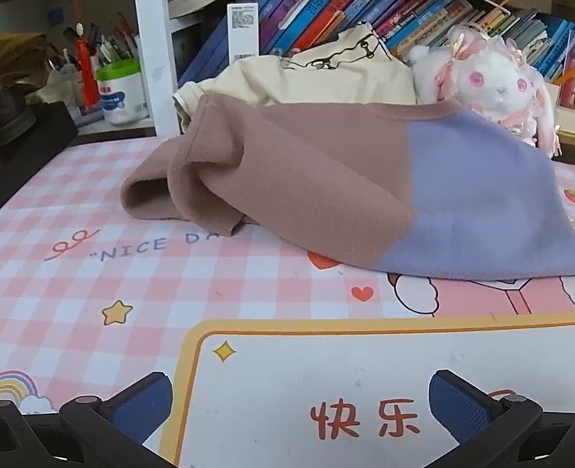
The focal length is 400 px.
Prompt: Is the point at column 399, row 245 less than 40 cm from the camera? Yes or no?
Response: Yes.

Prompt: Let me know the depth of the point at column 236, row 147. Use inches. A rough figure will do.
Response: 12 in.

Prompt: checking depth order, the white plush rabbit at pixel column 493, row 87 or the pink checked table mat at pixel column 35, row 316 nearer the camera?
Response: The pink checked table mat.

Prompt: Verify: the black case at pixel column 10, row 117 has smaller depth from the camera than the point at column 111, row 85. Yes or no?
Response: Yes.

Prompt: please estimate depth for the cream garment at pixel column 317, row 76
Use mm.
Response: 494 mm.

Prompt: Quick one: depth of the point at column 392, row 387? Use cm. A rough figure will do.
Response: 23 cm.

